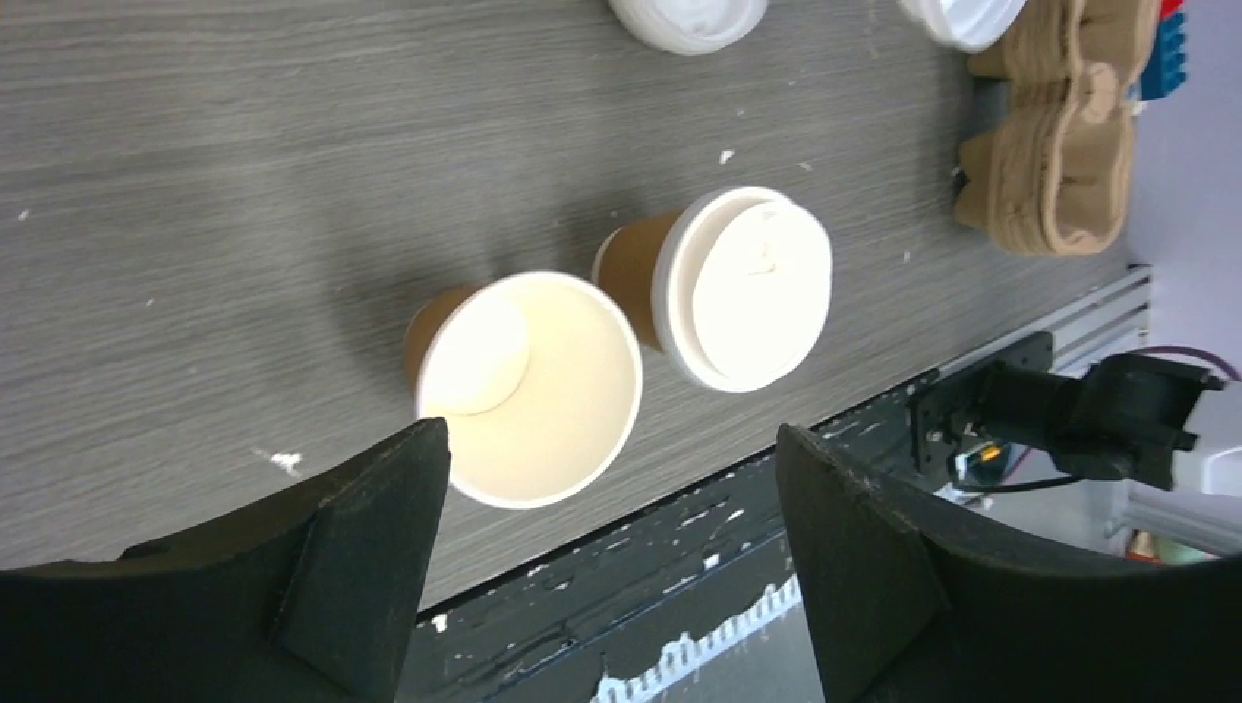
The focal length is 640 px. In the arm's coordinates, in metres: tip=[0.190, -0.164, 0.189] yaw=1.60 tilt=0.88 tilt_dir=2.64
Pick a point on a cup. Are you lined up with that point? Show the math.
Cup: at (714, 271)
Where the gripper would land if lowered vertically: (421, 347)
Gap right in the image: about 0.089 m
Gap up in the image: about 0.035 m
Image right, in the arm's axes = (cos(yaw), sin(yaw)) = (cos(1.60), sin(1.60)) = (-0.029, 1.000)
Image up, in the arm's axes = (-sin(yaw), cos(yaw)) = (-1.000, -0.029)
Move = gap right * image right + gap up * image up = 0.089 * (-0.029, 1.000) + 0.035 * (-1.000, -0.029) = (-0.038, 0.088) m
Goal = tip + move = (0.190, -0.164) + (-0.038, 0.088) = (0.152, -0.076) m
Length of the move = sqrt((-0.038)^2 + 0.088^2) = 0.096 m
Lined up (within 0.02 m)? 0.096 >= 0.02, so no
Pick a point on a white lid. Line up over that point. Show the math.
White lid: at (687, 28)
Where the gripper would land if lowered vertically: (421, 347)
Gap right in the image: about 0.120 m
Gap up in the image: about 0.150 m
Image right, in the arm's axes = (cos(yaw), sin(yaw)) = (cos(1.60), sin(1.60)) = (-0.029, 1.000)
Image up, in the arm's axes = (-sin(yaw), cos(yaw)) = (-1.000, -0.029)
Move = gap right * image right + gap up * image up = 0.120 * (-0.029, 1.000) + 0.150 * (-1.000, -0.029) = (-0.153, 0.116) m
Goal = tip + move = (0.190, -0.164) + (-0.153, 0.116) = (0.037, -0.048) m
Length of the move = sqrt((-0.153)^2 + 0.116^2) = 0.192 m
Lined up before the move (within 0.02 m)? 0.192 >= 0.02, so no
